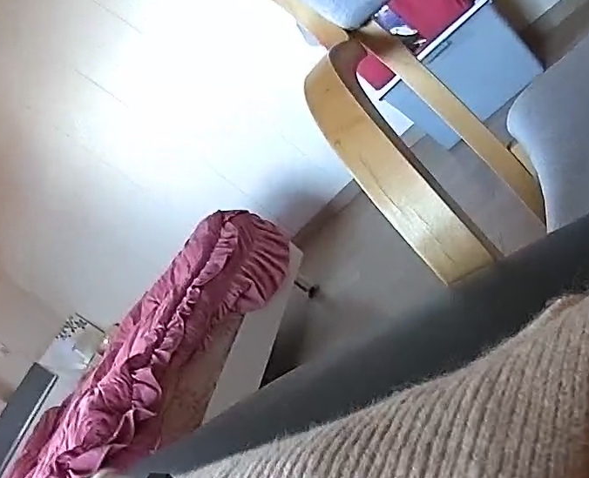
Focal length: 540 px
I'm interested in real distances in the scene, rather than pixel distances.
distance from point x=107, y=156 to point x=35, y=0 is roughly 1.0 meters
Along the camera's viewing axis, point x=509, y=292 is 0.2 meters out.
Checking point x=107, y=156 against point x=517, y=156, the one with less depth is point x=517, y=156.
